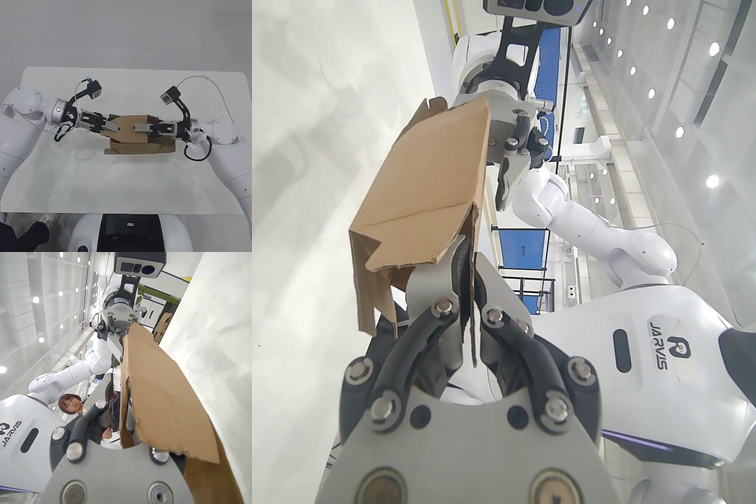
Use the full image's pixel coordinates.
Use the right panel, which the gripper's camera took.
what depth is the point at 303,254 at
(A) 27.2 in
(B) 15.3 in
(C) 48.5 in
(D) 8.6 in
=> D
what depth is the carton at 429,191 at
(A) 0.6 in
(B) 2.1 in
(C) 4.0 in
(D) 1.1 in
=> C
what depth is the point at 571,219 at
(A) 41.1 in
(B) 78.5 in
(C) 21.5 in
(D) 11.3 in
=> C
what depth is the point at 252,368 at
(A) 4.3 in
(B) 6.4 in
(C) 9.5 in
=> B
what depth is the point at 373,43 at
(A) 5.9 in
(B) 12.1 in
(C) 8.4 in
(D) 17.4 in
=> B
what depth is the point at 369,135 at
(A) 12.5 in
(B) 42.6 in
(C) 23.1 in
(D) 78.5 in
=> A
